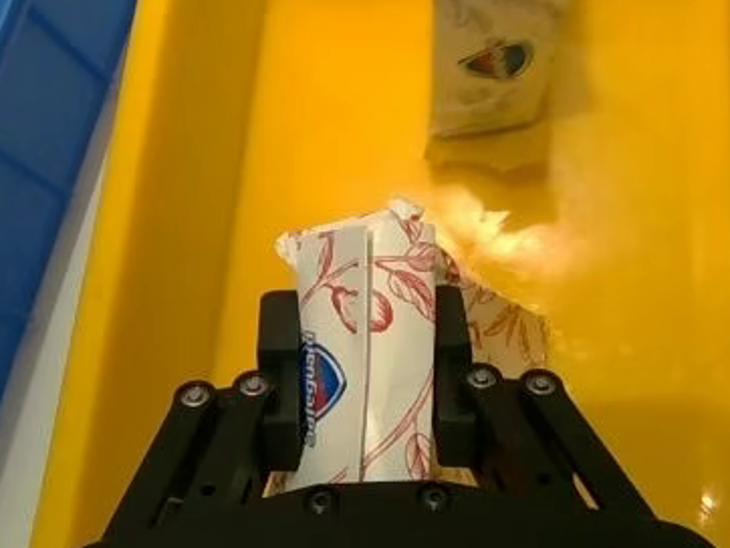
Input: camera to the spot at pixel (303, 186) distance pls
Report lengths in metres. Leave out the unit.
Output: 0.27
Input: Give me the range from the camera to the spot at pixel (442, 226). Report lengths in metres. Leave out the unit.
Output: 0.26
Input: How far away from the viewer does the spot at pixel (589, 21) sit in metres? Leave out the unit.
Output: 0.27
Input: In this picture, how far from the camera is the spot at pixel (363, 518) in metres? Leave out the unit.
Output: 0.12
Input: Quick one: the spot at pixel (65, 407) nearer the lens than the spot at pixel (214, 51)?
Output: yes
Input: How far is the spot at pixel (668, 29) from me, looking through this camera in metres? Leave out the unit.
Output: 0.26
